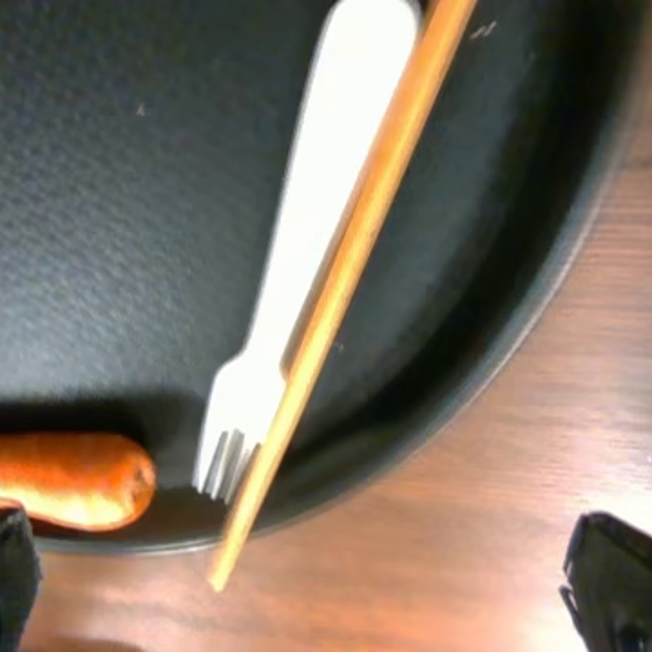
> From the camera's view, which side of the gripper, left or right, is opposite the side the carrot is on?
right
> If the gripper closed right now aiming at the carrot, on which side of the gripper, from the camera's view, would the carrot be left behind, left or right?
left
